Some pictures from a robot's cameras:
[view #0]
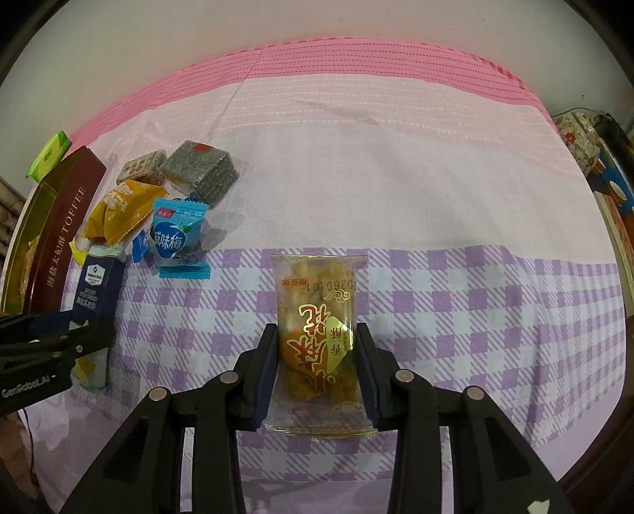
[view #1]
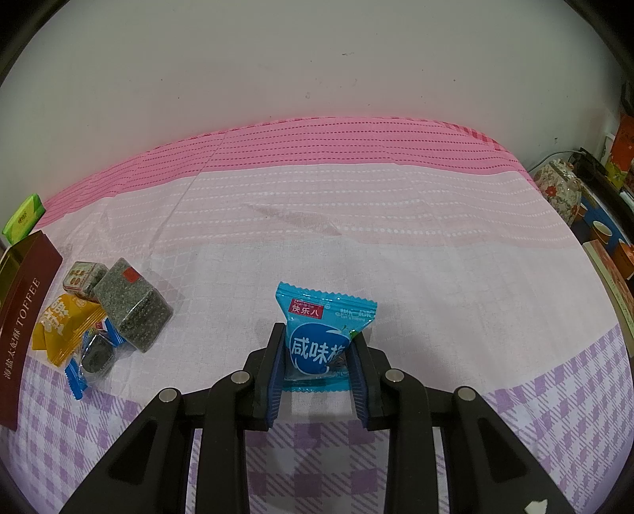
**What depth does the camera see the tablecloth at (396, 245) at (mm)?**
about 170 mm

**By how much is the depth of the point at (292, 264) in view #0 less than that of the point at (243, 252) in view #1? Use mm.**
59 mm

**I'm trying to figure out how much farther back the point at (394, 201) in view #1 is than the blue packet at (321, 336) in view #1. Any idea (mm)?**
about 106 mm

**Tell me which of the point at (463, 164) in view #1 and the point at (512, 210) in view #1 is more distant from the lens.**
the point at (463, 164) in view #1

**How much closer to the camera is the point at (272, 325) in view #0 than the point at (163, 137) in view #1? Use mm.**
225 mm

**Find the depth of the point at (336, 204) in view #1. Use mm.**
about 204 mm

